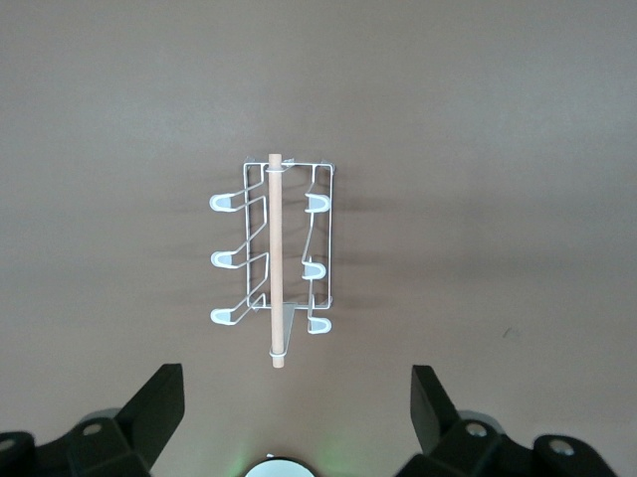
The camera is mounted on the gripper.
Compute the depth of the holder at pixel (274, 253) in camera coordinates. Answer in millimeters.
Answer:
The holder at pixel (274, 253) lies at roughly 426 mm from the camera.
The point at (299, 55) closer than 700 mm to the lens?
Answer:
Yes
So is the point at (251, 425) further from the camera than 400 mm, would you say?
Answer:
Yes
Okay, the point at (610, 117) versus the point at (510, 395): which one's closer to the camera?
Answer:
In the comparison between the point at (610, 117) and the point at (510, 395), the closer to the camera is the point at (610, 117).
